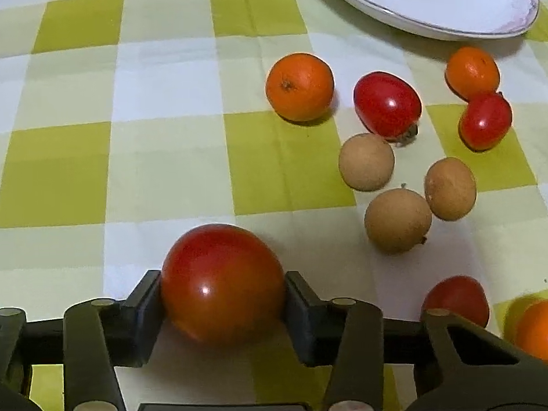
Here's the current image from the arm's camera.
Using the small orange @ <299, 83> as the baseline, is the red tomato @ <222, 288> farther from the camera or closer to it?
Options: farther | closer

closer

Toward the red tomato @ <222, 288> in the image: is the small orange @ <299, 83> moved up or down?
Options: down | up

down

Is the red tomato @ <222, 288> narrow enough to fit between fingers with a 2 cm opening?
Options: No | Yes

No

